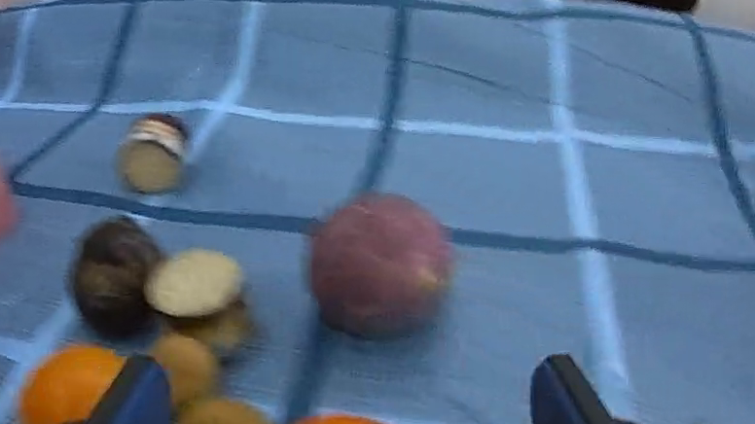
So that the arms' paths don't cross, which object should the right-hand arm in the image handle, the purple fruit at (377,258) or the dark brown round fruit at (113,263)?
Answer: the purple fruit
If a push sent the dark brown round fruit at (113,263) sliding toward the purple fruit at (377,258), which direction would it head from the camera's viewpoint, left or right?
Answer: right
